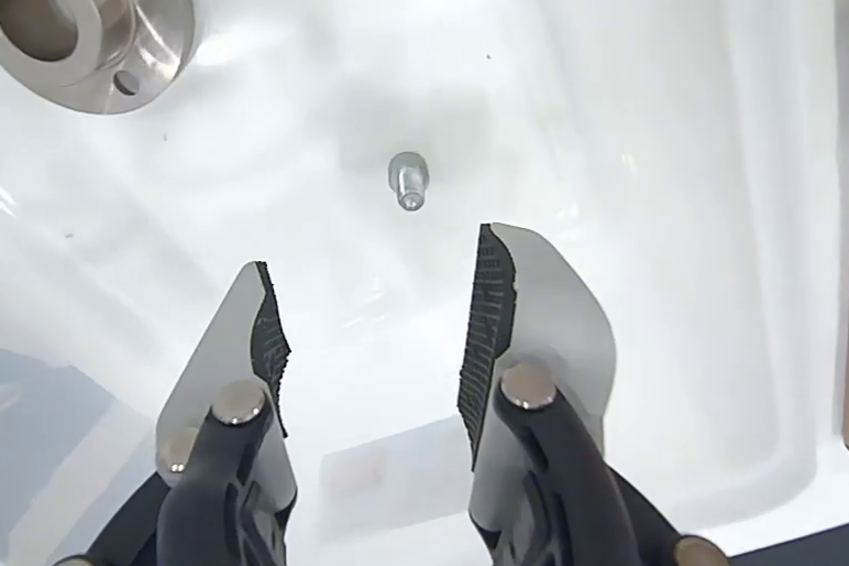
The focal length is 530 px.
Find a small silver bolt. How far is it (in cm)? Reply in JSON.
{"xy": [407, 177], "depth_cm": 16.2}
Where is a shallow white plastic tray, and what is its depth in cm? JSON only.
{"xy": [620, 42], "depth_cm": 14.4}
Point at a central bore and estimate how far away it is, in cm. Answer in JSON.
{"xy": [37, 19], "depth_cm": 11.9}
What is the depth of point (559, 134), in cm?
16.1
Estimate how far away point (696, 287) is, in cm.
20.1
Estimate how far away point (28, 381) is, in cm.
20.2
